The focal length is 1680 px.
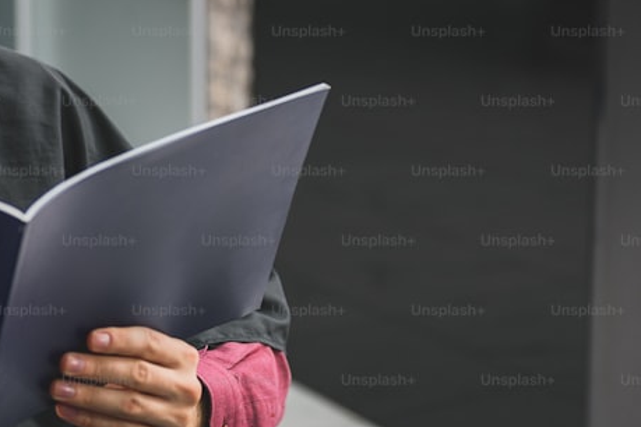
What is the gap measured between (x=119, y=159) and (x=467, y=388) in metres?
1.99

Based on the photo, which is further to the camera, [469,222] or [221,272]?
[469,222]

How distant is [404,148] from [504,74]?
0.33m

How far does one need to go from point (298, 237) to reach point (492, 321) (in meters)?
0.64

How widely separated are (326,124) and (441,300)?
455mm

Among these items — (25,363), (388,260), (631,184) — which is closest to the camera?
(25,363)

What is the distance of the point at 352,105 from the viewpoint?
3.34 meters

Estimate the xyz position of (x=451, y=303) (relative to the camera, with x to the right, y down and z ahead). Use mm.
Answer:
(244, 168, 3189)

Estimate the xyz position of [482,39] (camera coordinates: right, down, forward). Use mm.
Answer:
(288, -310, 3016)

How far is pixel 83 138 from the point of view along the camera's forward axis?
179 cm

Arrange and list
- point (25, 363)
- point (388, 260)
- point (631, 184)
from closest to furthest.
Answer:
1. point (25, 363)
2. point (631, 184)
3. point (388, 260)

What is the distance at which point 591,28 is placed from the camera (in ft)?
9.07

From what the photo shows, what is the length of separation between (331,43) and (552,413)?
882mm

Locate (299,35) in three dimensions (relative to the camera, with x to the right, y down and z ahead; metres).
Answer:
(-0.04, -0.37, 3.46)

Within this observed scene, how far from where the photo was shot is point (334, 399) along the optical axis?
3552 mm

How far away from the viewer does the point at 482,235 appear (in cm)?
307

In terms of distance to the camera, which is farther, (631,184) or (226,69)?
(226,69)

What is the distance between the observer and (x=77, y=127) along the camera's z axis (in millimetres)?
1797

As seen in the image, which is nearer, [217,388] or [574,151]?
[217,388]

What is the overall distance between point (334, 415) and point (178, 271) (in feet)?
6.97

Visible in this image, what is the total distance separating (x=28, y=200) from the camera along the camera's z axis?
5.71 ft

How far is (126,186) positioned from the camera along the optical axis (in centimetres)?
129

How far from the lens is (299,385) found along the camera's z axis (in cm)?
364
